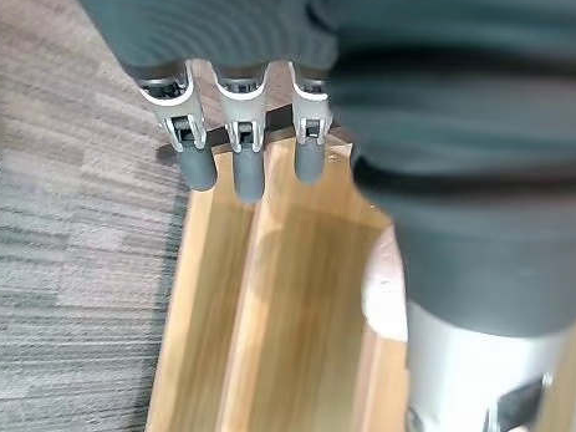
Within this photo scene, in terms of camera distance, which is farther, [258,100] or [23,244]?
[23,244]

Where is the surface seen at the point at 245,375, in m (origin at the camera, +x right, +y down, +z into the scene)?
(-0.044, 0.165, 0.377)

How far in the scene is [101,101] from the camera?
1.757 ft

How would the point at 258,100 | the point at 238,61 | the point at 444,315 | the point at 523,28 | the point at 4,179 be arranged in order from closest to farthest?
the point at 523,28 < the point at 444,315 < the point at 238,61 < the point at 258,100 < the point at 4,179

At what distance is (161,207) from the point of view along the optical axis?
593mm

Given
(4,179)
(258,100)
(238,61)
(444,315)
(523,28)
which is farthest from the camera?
(4,179)

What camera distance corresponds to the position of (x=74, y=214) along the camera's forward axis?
515mm

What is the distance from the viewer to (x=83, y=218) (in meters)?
0.523

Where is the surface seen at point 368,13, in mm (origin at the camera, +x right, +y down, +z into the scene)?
(9, -23, 45)

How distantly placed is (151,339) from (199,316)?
122 millimetres

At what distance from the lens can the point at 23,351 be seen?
0.478 metres

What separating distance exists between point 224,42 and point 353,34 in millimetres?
38

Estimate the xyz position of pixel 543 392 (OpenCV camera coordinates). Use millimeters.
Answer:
(46, 32, 67)

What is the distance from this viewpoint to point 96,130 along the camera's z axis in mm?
532

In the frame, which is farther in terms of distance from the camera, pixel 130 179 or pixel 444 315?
pixel 130 179

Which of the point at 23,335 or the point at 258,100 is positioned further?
the point at 23,335

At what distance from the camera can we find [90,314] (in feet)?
1.737

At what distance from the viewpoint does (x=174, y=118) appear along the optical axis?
0.139 m

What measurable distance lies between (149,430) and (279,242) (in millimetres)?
347

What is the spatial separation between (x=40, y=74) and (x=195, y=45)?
0.529 m

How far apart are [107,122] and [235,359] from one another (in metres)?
0.384

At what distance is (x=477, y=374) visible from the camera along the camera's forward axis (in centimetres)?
6.4

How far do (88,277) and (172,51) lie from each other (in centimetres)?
53.1
